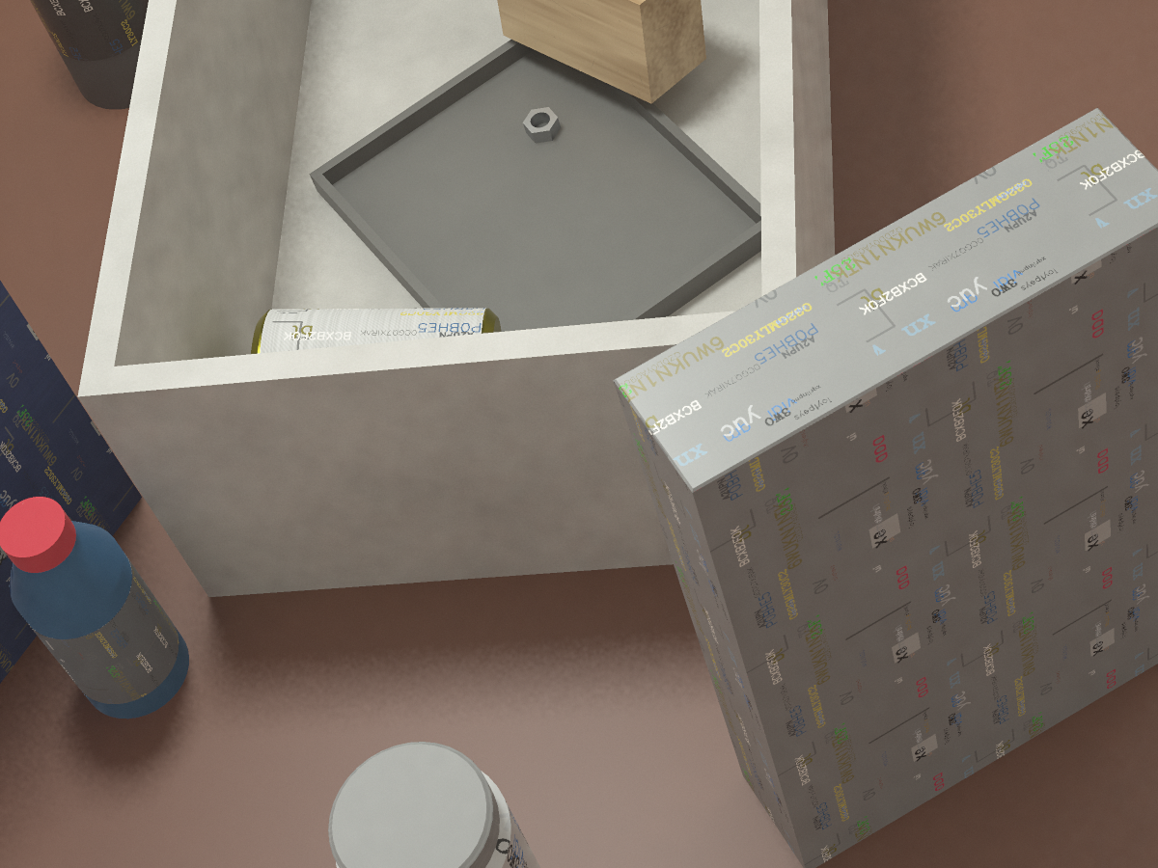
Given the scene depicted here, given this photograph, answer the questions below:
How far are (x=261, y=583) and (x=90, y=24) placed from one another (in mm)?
340

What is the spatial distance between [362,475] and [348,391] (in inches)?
2.57

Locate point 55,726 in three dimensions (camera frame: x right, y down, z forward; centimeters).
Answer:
(-24.2, 13.6, 112.4)

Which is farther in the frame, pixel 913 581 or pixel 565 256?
pixel 565 256

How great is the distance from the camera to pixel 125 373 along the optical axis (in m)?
1.010

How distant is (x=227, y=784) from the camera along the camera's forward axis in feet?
3.574

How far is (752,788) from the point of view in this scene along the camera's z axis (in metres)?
1.033

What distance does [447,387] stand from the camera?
993 millimetres

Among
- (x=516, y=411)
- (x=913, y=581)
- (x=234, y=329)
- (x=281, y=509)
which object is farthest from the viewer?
(x=234, y=329)

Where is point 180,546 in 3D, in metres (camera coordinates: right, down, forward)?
(-0.182, 0.051, 1.108)

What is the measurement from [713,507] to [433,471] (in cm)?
29.0

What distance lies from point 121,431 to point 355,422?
0.101 metres

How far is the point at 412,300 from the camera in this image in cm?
121.8

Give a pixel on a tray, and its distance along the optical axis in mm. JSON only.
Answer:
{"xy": [542, 204], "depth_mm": 1231}

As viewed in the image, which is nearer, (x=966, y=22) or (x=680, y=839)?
(x=680, y=839)

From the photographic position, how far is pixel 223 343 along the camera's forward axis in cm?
115.4

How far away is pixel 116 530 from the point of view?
117.8cm

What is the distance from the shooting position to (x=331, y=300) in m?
1.228
